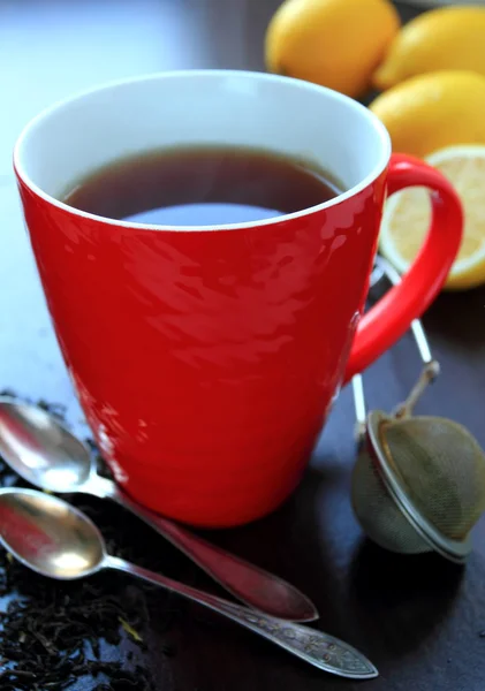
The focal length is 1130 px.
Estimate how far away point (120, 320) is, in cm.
26.5
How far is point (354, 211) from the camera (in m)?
0.261
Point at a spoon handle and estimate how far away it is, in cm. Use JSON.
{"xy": [268, 628], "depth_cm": 28.7}
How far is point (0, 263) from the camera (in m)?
0.412
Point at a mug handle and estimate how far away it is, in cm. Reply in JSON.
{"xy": [417, 273], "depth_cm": 32.6}
